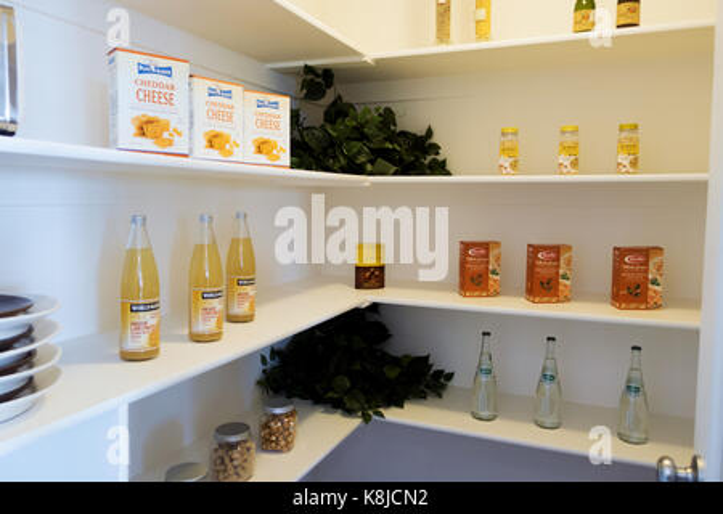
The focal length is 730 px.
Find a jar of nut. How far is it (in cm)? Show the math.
Position in the image: (233, 453)
Edges: (232, 481), (235, 423)
Apparent size = sqrt((235 - 232)^2 + (481 - 423)^2) = 58 px
Physical size: about 13.5 cm
Distance = focal length * physical size / apparent size = 730 * 13.5 / 58 = 169.9 cm
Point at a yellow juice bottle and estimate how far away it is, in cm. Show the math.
Position in the image: (140, 297)
Edges: (138, 216), (140, 358)
Apparent size = sqrt((140 - 138)^2 + (358 - 216)^2) = 142 px
Physical size: about 28.2 cm
Distance = focal length * physical size / apparent size = 730 * 28.2 / 142 = 145.0 cm
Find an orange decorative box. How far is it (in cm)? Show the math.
Position in the image: (637, 277)
Edges: (635, 309), (640, 246)
Apparent size = sqrt((640 - 635)^2 + (309 - 246)^2) = 63 px
Physical size: about 16.4 cm
Distance = focal length * physical size / apparent size = 730 * 16.4 / 63 = 190.0 cm
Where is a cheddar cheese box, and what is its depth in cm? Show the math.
Position in the image: (148, 103)
Edges: (135, 52), (163, 153)
Apparent size = sqrt((163 - 135)^2 + (153 - 52)^2) = 105 px
Physical size: about 19.9 cm
Distance = focal length * physical size / apparent size = 730 * 19.9 / 105 = 138.4 cm
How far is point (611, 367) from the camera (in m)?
2.116
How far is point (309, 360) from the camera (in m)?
2.192
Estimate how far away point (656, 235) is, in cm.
203.4
